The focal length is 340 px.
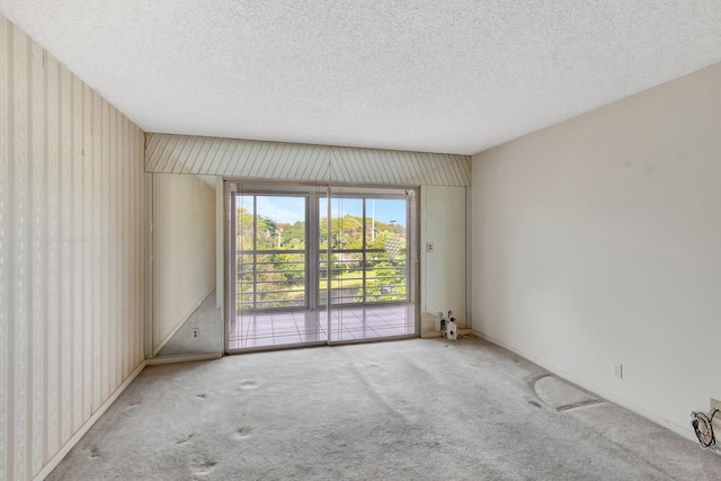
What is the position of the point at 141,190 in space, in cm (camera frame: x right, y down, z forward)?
(-226, -51, 353)

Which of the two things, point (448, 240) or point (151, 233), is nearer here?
point (151, 233)

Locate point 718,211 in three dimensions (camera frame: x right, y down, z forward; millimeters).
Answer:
(2244, -184, 2145)

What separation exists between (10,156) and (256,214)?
245 centimetres

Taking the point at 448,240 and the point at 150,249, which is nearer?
the point at 150,249

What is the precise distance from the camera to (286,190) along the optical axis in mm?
4160

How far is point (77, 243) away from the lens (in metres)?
2.30

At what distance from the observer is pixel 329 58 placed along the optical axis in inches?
83.0

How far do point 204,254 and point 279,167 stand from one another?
4.34 feet

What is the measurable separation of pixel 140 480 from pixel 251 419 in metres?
0.77

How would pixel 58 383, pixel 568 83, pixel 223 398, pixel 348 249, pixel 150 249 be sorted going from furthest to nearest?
pixel 348 249
pixel 150 249
pixel 223 398
pixel 568 83
pixel 58 383

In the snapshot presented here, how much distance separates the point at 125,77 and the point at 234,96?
2.35 feet

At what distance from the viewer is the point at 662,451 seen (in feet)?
7.17

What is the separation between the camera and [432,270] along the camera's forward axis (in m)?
4.66

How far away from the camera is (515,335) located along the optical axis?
3.97m

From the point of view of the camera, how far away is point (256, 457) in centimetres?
214

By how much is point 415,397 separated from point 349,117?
2555 mm

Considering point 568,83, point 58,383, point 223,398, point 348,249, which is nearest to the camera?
point 58,383

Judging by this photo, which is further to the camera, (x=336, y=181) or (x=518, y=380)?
(x=336, y=181)

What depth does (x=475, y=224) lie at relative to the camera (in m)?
4.67

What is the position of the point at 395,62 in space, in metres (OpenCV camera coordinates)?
(0.22, -1.12, 2.15)

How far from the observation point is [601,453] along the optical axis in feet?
7.13

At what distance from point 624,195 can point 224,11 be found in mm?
3059
